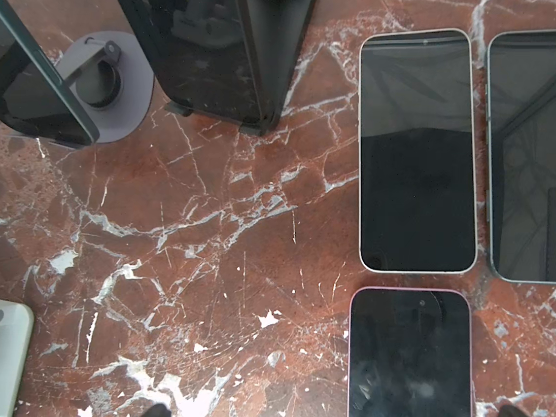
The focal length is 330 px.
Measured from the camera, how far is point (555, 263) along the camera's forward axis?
0.171m

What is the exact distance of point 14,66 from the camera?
0.199m

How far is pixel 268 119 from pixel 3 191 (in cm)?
21.5

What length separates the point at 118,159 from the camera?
0.883 feet

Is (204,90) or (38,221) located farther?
(38,221)

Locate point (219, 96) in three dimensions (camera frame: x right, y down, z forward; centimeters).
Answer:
(-3.4, -6.3, 21.7)

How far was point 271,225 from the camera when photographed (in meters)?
0.229

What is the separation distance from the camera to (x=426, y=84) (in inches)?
8.22

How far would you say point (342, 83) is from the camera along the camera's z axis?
0.765ft

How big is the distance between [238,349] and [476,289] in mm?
156

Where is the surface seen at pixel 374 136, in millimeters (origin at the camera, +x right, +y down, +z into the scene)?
(64, -44, 213)

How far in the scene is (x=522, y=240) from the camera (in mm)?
178

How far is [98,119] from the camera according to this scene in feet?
0.911

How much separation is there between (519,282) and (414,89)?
0.130m

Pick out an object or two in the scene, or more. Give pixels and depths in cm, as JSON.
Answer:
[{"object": "pink phone", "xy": [410, 403], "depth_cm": 18.0}]

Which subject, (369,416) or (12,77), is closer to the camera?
(369,416)

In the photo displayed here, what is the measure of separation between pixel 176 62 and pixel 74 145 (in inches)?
3.45

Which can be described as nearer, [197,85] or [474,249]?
[474,249]
